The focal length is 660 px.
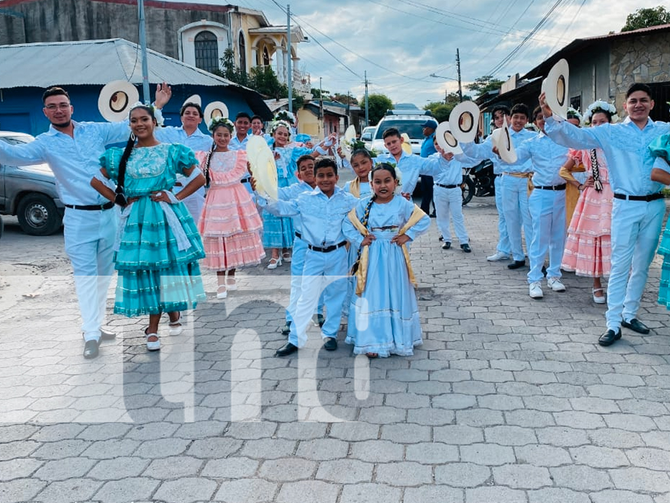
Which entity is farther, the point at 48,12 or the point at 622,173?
the point at 48,12

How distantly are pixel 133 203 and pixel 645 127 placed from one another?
4.03 meters

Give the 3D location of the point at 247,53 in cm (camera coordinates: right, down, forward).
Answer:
(-460, -1042, 3483)

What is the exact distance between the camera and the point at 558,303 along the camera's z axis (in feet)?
20.6

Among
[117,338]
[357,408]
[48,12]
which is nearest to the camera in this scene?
[357,408]

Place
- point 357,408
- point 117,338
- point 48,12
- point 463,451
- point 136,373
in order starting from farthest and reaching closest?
1. point 48,12
2. point 117,338
3. point 136,373
4. point 357,408
5. point 463,451

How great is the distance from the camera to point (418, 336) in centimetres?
503

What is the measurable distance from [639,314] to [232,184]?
14.6 ft

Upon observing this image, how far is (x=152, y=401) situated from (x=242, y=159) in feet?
12.9

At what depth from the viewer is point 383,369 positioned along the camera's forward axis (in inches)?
182

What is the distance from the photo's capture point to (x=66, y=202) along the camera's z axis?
5397mm

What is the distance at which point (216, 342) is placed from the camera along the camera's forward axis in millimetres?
5370

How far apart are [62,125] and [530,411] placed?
408 cm

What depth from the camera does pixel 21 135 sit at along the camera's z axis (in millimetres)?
13031

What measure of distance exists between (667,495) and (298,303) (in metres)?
3.02

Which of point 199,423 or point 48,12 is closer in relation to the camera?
point 199,423

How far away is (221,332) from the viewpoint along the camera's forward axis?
5.66 metres

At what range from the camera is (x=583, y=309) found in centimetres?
603

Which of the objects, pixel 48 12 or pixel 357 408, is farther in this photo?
pixel 48 12

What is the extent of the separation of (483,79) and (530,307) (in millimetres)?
67756

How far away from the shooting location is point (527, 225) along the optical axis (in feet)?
24.9

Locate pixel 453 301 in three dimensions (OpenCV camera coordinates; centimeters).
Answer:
(118, 50, 650)

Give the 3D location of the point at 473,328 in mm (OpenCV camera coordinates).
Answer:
(1173, 652, 5507)
